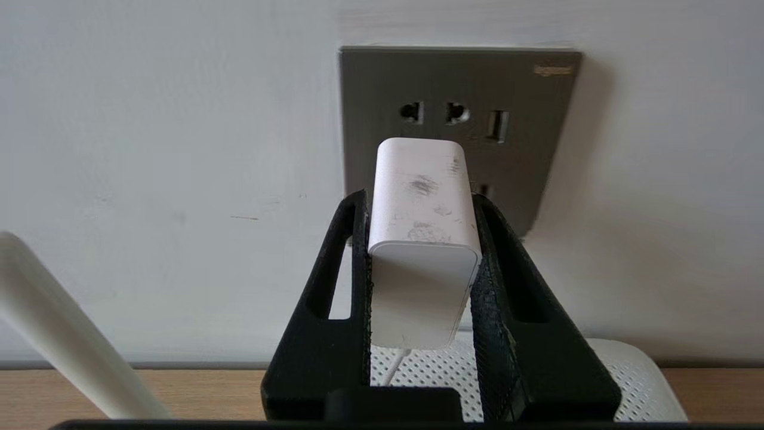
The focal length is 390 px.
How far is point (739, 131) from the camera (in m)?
0.16
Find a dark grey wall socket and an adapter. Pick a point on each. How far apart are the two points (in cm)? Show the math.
Dark grey wall socket: at (460, 89), depth ≈ 13.9 cm
Adapter: at (418, 262), depth ≈ 9.7 cm
Offset across the image ≈ 6.0 cm
Depth offset = 13.9 - 9.7 = 4.2 cm
Straight-line distance = √(offset across the image² + depth offset²) = √(6.0² + 4.2²) = 7.3 cm
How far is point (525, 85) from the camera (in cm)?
13.9
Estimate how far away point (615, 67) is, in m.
0.14
